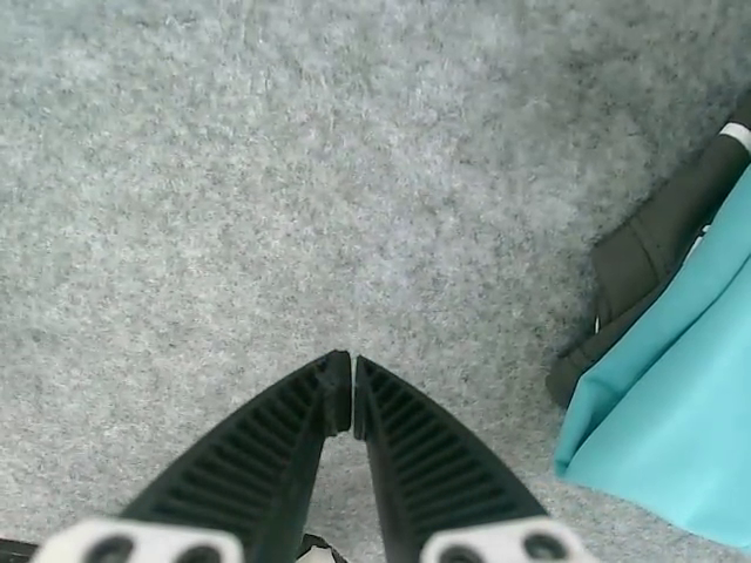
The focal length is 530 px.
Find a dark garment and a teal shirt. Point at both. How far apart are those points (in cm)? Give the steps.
Dark garment: pixel (640, 257), depth ≈ 19.6 cm
Teal shirt: pixel (655, 433), depth ≈ 19.2 cm
Difference across the image ≈ 6.4 cm
Depth difference = 19.6 − 19.2 = 0.4 cm
Distance = √(difference across the image² + depth difference²) = √(6.4² + 0.4²) = 6.4 cm
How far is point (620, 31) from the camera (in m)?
0.18
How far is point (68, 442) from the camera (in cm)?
25.5
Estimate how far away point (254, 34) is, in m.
0.18
